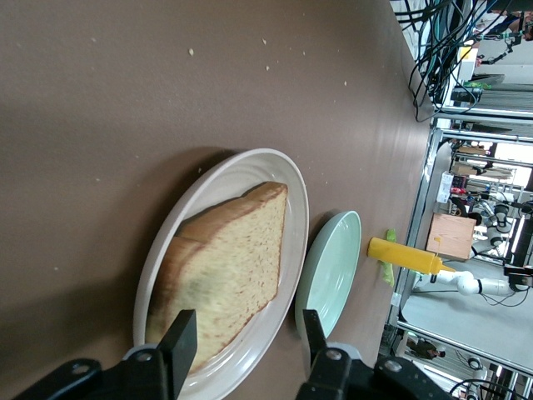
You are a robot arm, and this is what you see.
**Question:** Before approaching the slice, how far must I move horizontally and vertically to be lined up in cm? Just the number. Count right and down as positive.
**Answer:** (-2.3, -1.3)

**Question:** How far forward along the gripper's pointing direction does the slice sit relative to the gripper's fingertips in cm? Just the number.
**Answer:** 5.1

